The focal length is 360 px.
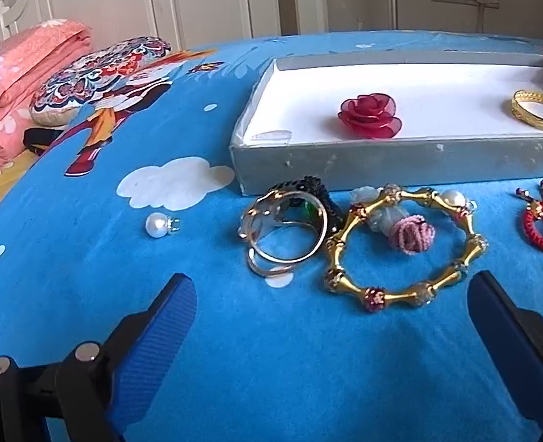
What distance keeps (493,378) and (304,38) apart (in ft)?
1.634

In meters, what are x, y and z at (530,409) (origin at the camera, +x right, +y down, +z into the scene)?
(0.057, 0.047, 0.059)

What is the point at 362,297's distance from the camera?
14.1cm

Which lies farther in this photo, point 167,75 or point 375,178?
point 167,75

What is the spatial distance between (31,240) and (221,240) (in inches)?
6.04

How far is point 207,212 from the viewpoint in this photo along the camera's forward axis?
0.209m

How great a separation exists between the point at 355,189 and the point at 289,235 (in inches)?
1.67

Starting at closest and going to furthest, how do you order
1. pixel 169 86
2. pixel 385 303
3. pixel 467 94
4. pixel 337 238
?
pixel 385 303 → pixel 337 238 → pixel 467 94 → pixel 169 86

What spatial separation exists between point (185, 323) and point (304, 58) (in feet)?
0.931

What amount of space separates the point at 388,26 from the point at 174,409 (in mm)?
855

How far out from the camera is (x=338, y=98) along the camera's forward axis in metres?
0.288

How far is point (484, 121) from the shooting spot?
0.232m

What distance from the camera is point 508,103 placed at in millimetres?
249

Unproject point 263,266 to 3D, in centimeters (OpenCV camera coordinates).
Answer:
(-0.4, 2.2, 17.0)

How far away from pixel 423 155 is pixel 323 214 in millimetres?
68

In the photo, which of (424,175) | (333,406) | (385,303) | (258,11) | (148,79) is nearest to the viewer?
(333,406)

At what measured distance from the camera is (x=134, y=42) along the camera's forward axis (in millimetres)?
746

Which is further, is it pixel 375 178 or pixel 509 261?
pixel 375 178

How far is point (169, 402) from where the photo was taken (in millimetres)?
125

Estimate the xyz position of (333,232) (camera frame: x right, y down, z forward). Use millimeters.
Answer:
(29, 6, 168)

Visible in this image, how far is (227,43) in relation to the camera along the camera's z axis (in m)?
0.500

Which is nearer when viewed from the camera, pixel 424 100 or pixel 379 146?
pixel 379 146

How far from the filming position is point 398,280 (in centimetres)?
15.0
